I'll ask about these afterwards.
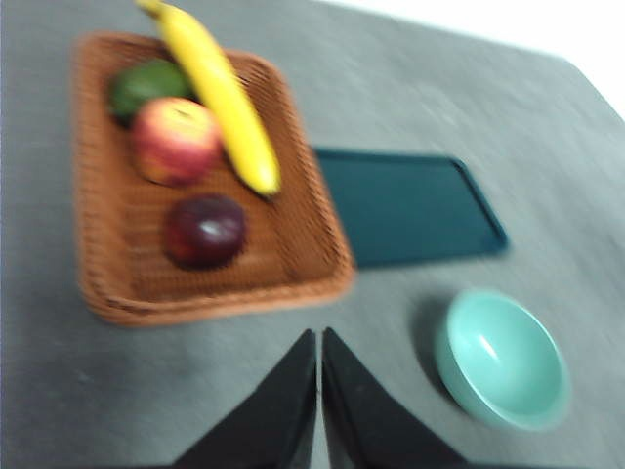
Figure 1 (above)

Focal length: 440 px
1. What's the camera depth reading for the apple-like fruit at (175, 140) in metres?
0.353 meters
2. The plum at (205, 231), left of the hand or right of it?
Left
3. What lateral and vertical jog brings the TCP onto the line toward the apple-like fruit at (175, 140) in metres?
0.116 meters left; 0.018 meters up
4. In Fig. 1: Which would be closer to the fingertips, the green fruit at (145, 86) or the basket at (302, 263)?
The basket
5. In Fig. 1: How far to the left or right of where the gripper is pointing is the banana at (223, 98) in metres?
0.090 meters left
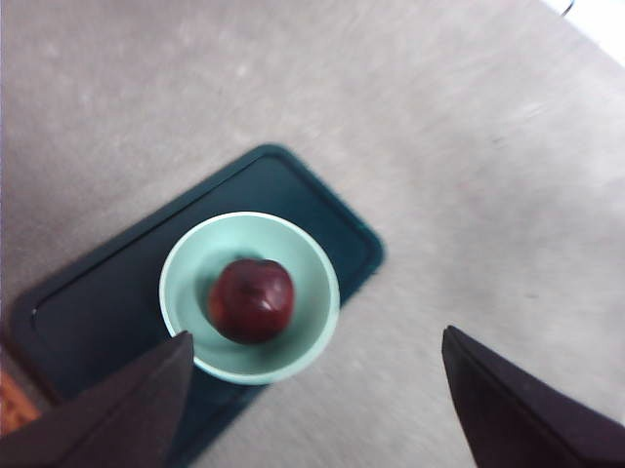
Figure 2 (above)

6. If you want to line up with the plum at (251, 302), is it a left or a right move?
Left
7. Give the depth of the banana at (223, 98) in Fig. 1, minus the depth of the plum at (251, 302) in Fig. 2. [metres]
0.106 meters
